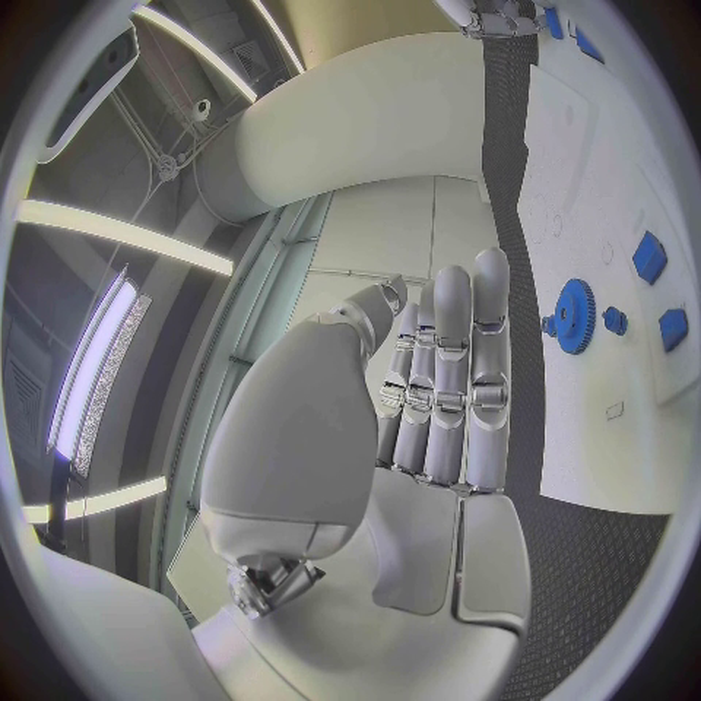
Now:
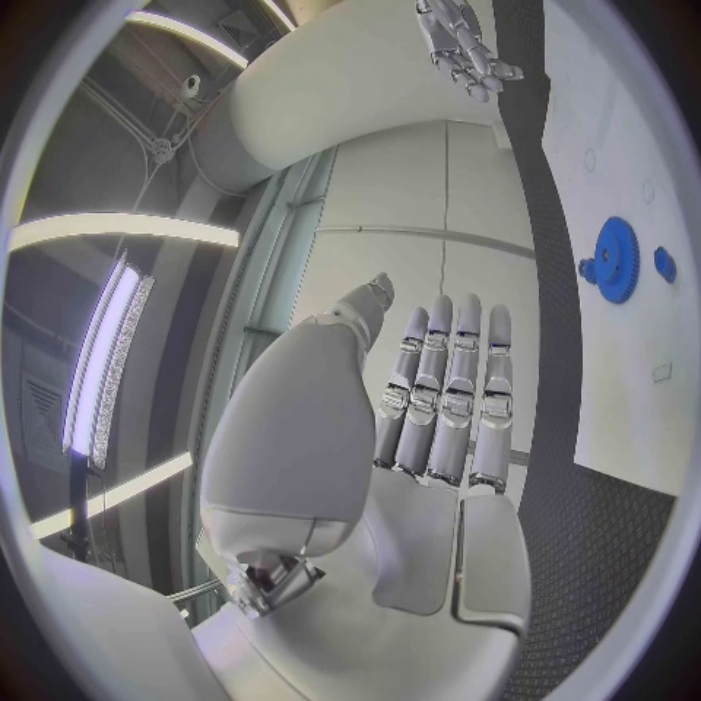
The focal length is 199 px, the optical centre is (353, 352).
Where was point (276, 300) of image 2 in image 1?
[263, 333]
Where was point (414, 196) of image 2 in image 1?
[401, 245]
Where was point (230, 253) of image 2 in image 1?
[221, 281]
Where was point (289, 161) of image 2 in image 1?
[287, 200]
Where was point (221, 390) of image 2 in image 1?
[201, 417]
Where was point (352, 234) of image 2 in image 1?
[342, 277]
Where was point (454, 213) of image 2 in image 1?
[437, 264]
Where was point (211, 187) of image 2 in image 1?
[209, 213]
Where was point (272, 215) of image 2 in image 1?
[266, 249]
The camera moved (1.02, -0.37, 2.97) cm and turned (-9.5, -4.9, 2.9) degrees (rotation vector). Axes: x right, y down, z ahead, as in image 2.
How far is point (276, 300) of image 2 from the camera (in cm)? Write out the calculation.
Same point in image 1: (263, 333)
Lens distortion: too large to triangulate
Depth ≈ 169.0 cm
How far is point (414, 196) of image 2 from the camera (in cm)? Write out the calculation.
Same point in image 1: (401, 245)
Lens distortion: too large to triangulate
Depth ≈ 107.0 cm
